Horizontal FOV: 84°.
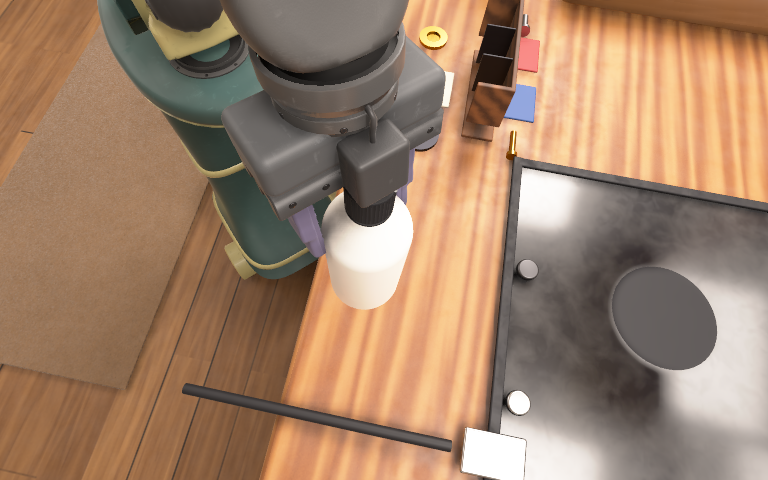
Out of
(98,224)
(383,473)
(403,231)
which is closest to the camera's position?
(403,231)

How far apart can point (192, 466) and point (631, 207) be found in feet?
4.786

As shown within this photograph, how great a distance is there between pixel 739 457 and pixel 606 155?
20.73 inches

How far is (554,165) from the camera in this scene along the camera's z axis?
78.3 centimetres

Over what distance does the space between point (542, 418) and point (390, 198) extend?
533 mm

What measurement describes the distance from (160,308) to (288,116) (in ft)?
5.240

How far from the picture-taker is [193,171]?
5.766 feet

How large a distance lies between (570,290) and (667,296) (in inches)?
6.39

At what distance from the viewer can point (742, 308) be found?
0.702 metres

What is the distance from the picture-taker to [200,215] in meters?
1.701

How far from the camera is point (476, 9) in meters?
0.952

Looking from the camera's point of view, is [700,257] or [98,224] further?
[98,224]

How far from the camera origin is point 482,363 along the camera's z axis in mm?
665

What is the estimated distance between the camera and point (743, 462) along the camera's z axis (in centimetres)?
61.5

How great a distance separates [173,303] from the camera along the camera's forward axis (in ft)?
5.137

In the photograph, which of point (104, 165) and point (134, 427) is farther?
point (104, 165)

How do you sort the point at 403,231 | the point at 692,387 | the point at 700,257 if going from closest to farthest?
the point at 403,231 < the point at 692,387 < the point at 700,257

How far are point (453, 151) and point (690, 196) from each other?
17.10 inches

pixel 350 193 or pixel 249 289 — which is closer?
pixel 350 193

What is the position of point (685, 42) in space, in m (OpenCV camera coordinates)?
(0.664, -0.435, 0.934)

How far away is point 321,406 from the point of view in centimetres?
63.4

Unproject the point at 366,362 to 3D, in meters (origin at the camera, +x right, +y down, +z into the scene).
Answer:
(-0.027, 0.191, 0.660)

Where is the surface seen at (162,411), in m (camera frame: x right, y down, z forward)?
(-0.746, 0.578, 1.429)
